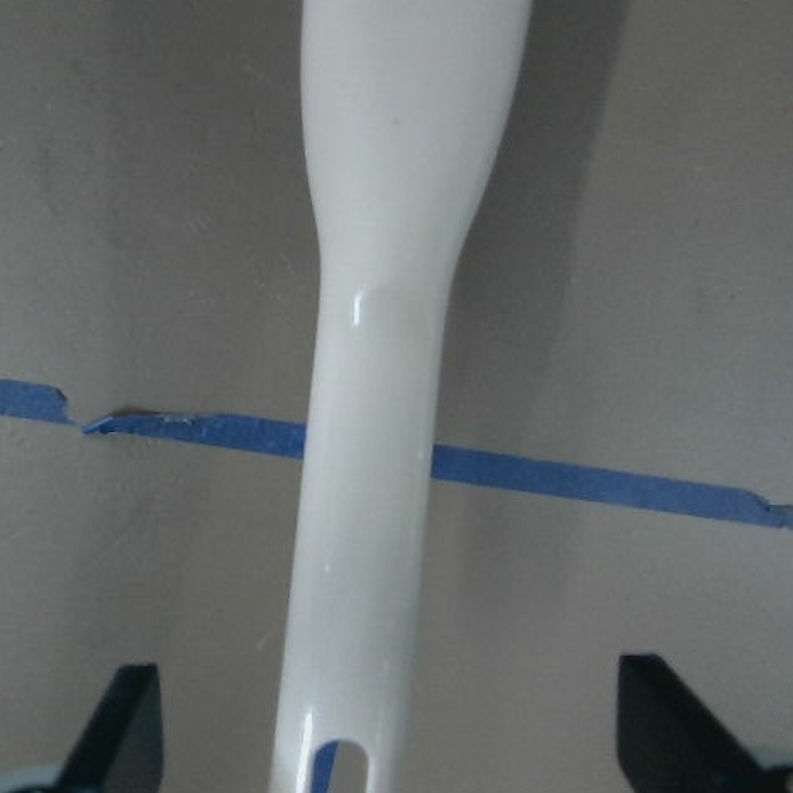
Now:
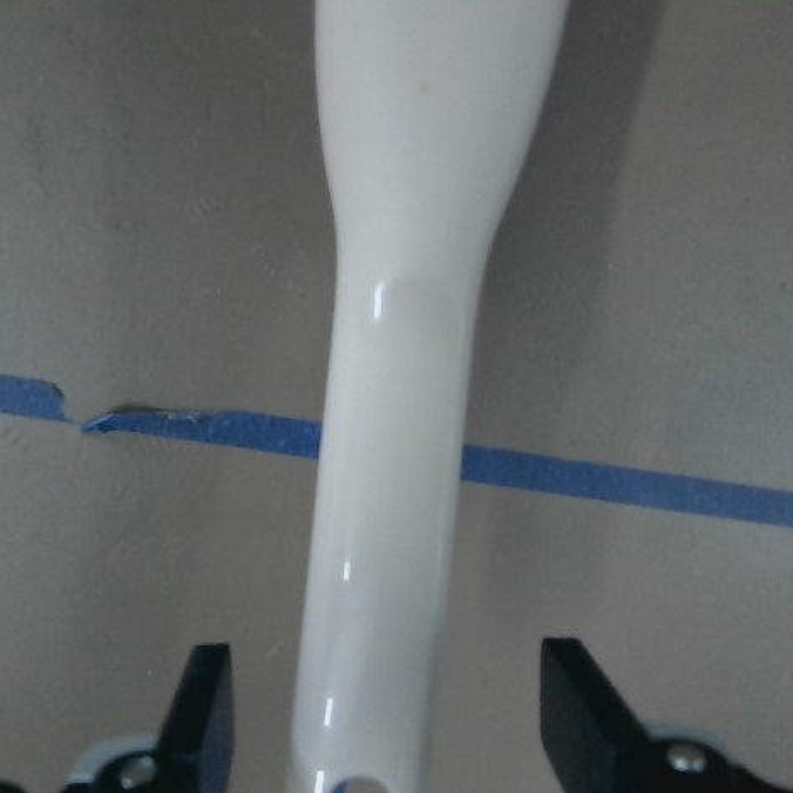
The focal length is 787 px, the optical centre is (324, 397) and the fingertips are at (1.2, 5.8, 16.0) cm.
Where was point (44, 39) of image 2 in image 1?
[54, 72]
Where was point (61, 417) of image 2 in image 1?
[64, 420]
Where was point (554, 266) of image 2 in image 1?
[522, 279]
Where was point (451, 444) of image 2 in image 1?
[423, 446]
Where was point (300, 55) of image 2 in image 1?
[288, 87]
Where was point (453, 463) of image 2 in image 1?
[425, 464]
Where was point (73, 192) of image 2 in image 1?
[78, 211]
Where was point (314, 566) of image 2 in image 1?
[298, 563]
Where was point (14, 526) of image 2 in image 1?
[18, 523]
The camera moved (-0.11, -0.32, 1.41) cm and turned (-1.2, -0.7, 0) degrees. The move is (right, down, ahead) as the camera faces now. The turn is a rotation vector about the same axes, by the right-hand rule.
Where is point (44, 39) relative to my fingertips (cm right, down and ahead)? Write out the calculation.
In image 1: (54, 72)
Lens distortion: small
Corrected for the turn = (54, 72) rotated by (1.2, 0.7, 0) degrees = (62, 54)
Parallax in x = 62 - 44 = 18 px
Pixels from centre = 62 - 324 = -262 px
Depth = (focal length * move right - pixels from centre * move ahead) / parallax = (787 * (-0.11) - (-262) * 1.41) / 18 = (-86.57 - (-369.42)) / 18 = 282.85 / 18 = 15.7 cm
Right of the camera = (x - centre x) * depth / focal length = (44 - 324) * 15.7 / 787 = -5.6 cm
Down from the camera = (y - centre y) * depth / focal length = (39 - 397) * 15.7 / 787 = -7.1 cm
Offset = (right, down, depth) - fingertips = (-5.6, -7.1, 15.7) - (1.2, 5.8, 16.0) = (-6.8, -12.9, -0.3) cm
Would closing now pinch that exact spot? no
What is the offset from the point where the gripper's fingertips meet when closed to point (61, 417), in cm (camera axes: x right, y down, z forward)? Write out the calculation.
In image 1: (64, 420)
Lens distortion: small
Corrected for the turn = (64, 420) rotated by (1.2, 0.7, 0) degrees = (75, 403)
Parallax in x = 75 - 61 = 14 px
Pixels from centre = 75 - 324 = -249 px
Depth = (focal length * move right - pixels from centre * move ahead) / parallax = (787 * (-0.11) - (-249) * 1.41) / 14 = (-86.57 - (-351.09)) / 14 = 264.52 / 14 = 18.9 cm
Right of the camera = (x - centre x) * depth / focal length = (61 - 324) * 18.9 / 787 = -6.3 cm
Down from the camera = (y - centre y) * depth / focal length = (417 - 397) * 18.9 / 787 = 0.5 cm
Offset = (right, down, depth) - fingertips = (-6.3, 0.5, 18.9) - (1.2, 5.8, 16.0) = (-7.5, -5.3, 2.9) cm
Would closing now pinch that exact spot? no
